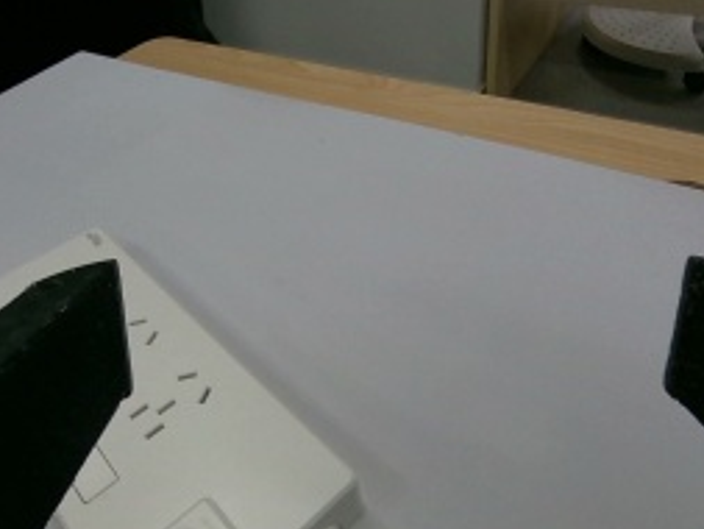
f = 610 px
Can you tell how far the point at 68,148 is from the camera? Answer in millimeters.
Close to 445 mm.
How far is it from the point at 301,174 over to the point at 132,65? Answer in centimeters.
Best guess: 26.2 cm.
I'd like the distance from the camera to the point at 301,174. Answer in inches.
15.5 in, roughly.
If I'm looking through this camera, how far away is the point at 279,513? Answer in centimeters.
It's about 20.6 cm away.
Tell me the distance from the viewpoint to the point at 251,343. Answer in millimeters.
About 292 mm.
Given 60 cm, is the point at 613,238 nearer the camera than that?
Yes.
